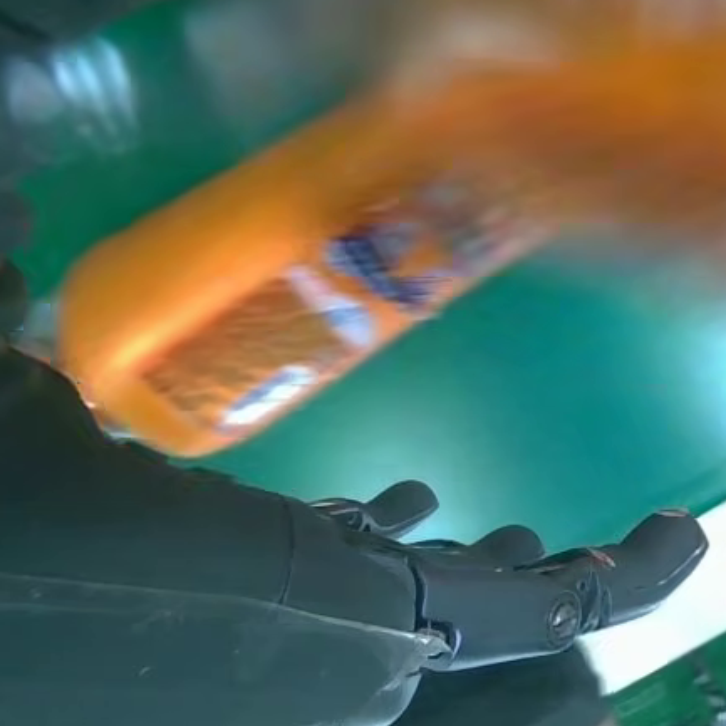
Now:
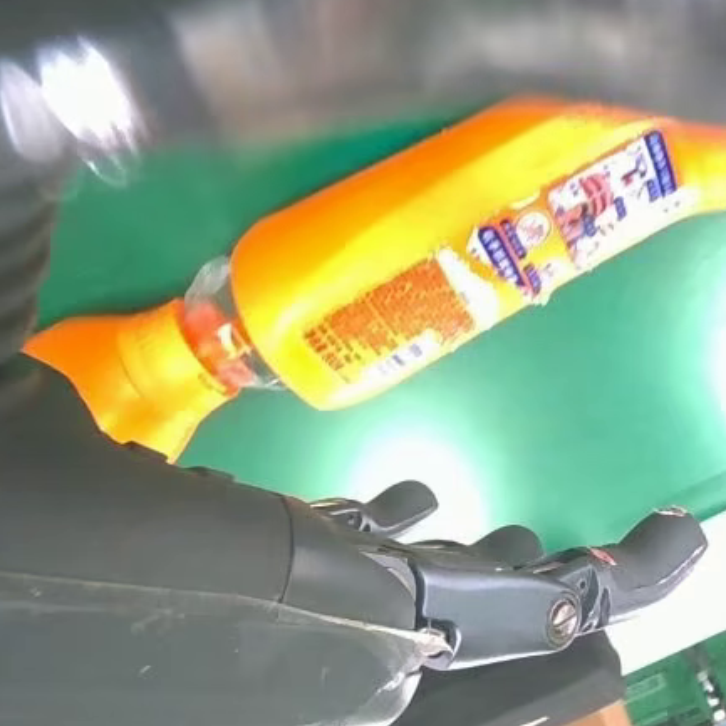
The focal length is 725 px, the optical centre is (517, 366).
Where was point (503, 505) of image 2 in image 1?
[451, 535]
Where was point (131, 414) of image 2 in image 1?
out of view
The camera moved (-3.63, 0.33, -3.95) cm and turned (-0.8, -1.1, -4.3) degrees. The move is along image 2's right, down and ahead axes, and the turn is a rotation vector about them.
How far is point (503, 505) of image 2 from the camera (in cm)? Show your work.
Same point in image 1: (451, 535)
Lens distortion: small
With the camera's turn undone = (451, 535) rotated by (0.8, 1.1, 4.3) degrees = (453, 519)
Disparity in x = 453 − 503 = -50 px
Pixels from centre = 453 − 517 = -64 px
Depth = (focal length × move right − pixels from centre × move ahead) / disparity = (725 × (-3.63) − (-64) × (-3.95)) / (-50) = (-2631.75 − 252.8) / (-50) = -2884.55 / (-50) = 57.7 cm
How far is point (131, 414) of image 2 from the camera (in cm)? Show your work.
Same point in image 1: out of view, so can't triangulate
Estimated depth ≈ 29.8 cm
